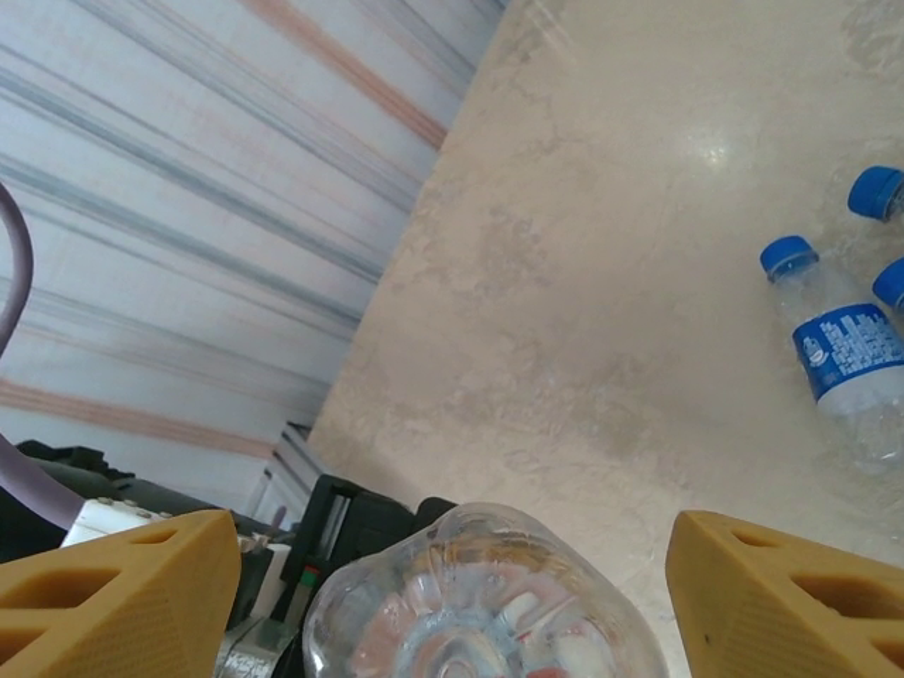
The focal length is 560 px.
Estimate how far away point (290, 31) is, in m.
0.669
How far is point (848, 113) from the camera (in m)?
0.399
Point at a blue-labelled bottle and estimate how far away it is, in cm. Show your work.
Location: (877, 194)
Edge pixels: (875, 165), (875, 219)
Span in the image = 219 − 165 = 54 px
Physical span ≈ 3.2 cm
Distance = focal length × physical span / span in the image = 560 × 3.2 / 54 = 33.2 cm
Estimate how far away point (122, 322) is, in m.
0.646
